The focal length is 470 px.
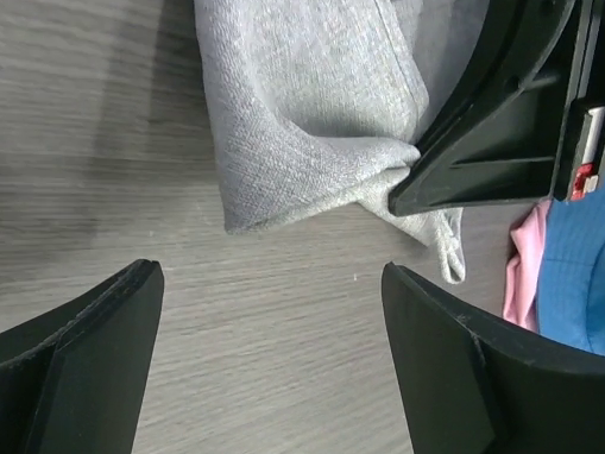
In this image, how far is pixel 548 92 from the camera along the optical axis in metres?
0.217

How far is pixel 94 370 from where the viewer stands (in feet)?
0.304

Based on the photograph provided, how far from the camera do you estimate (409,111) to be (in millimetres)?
234

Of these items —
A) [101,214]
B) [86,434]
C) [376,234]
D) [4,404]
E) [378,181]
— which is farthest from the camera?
[376,234]

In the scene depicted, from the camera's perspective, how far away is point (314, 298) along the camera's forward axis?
9.75 inches

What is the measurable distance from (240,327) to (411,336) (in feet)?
0.381

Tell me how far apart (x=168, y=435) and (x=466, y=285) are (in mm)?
248

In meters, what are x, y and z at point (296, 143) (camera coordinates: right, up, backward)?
(-0.002, 0.029, -0.160)

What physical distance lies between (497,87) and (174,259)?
0.165 metres

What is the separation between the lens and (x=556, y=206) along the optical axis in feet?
1.328

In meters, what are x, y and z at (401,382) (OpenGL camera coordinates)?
(0.027, -0.042, -0.128)

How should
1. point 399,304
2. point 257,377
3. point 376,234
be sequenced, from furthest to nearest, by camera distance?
1. point 376,234
2. point 257,377
3. point 399,304

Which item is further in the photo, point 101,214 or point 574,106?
point 574,106

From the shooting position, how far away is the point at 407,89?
9.11 inches

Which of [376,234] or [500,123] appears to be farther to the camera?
[376,234]

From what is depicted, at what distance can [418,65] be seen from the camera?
0.258m

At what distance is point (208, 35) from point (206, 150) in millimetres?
45

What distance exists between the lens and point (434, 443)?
0.339ft

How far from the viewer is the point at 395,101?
0.227 meters

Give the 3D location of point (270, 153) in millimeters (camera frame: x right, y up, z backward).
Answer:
(-10, 24, -151)

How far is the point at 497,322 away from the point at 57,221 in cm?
13.4

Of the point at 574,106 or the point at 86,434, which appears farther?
the point at 574,106

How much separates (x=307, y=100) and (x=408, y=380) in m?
0.125
